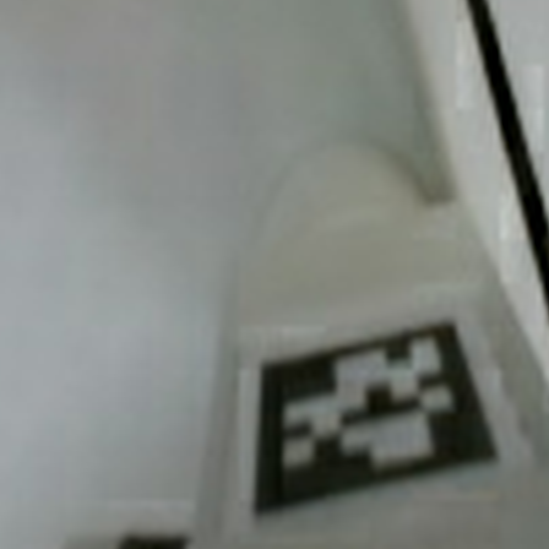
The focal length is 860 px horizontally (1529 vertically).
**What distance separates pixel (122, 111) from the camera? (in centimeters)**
13.9 cm.

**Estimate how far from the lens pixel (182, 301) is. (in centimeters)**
14.3 cm.

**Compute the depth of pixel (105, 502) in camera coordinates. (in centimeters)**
14.0 cm.

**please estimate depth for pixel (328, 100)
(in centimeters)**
13.4 cm.

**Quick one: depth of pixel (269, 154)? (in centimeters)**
13.7 cm.

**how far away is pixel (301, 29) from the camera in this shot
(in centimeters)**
13.2 cm.

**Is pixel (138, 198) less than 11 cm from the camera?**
No.

